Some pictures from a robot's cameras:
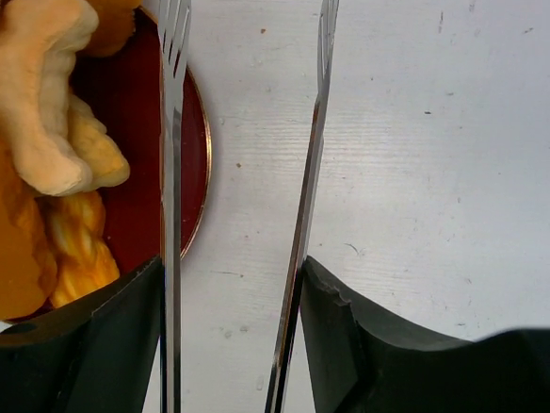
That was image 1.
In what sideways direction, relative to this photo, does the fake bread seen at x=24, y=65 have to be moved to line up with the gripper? Right
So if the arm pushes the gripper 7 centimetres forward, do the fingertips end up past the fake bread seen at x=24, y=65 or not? Nope
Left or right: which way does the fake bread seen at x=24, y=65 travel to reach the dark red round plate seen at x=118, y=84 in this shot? Right
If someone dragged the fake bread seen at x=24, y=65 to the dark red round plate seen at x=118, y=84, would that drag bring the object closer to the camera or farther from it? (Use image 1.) Farther
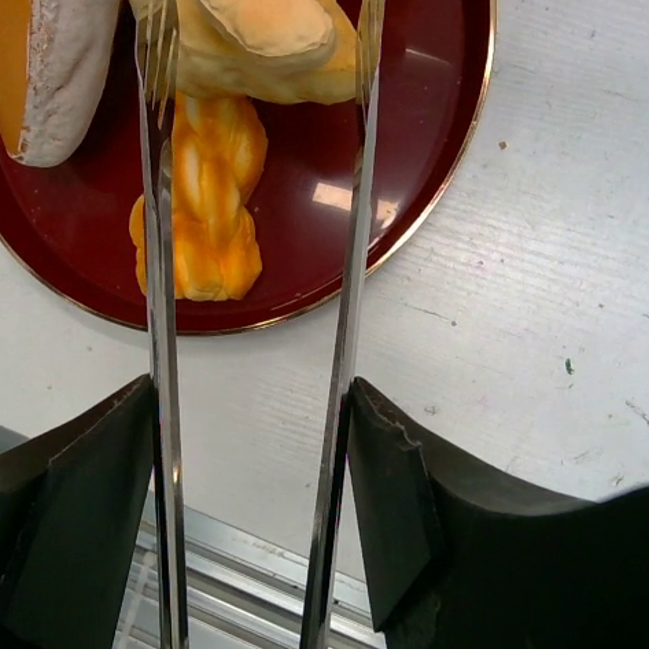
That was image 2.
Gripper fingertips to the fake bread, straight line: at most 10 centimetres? Nope
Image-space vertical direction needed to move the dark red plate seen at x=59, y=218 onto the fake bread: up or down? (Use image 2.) Up
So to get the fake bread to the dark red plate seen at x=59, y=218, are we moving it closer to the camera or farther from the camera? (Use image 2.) Farther
